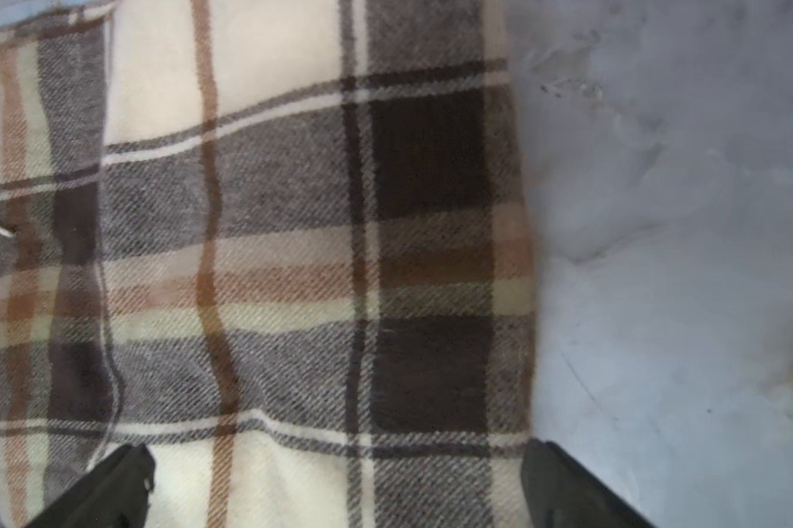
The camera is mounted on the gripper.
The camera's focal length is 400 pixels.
Prompt: Which way must you shift to be aligned with the brown plaid scarf at pixel (x=236, y=144): left or right?
Response: Left.

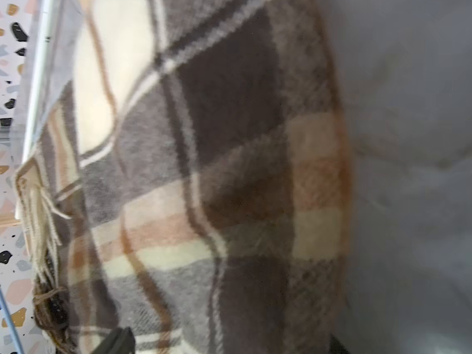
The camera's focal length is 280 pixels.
Prompt: Which way must you shift to be aligned with the brown plaid scarf at pixel (x=188, y=161): left or right?
Response: Left.

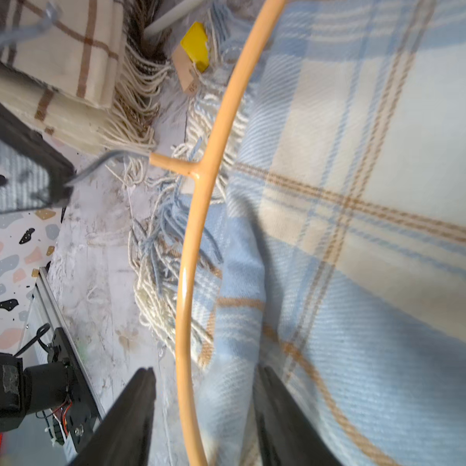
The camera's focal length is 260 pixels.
Prompt: Which way must you shift to be aligned with the yellow tag at pixel (x=193, y=42): left or right?
Response: Left.

